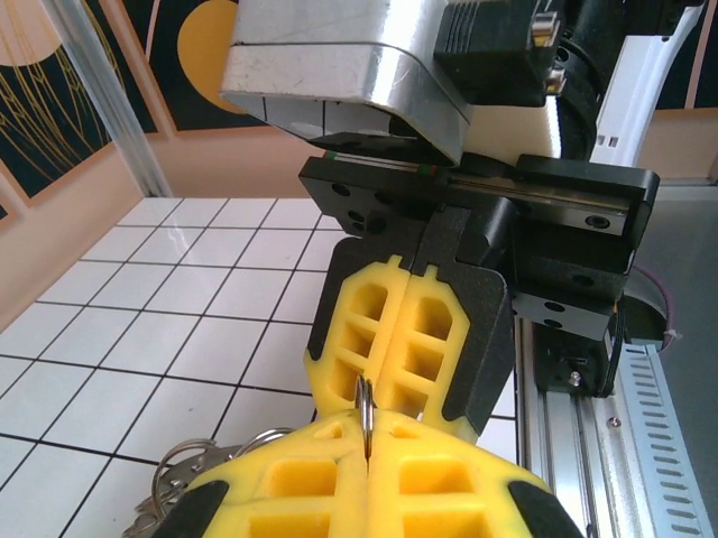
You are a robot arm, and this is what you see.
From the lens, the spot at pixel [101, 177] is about 32.7 inches away.
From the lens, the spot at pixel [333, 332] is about 5.2 inches away.
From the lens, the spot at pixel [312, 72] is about 3.1 inches away.
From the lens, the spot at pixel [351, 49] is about 2.9 inches away.
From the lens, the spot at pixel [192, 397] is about 19.7 inches away.
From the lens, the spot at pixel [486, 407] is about 5.0 inches away.
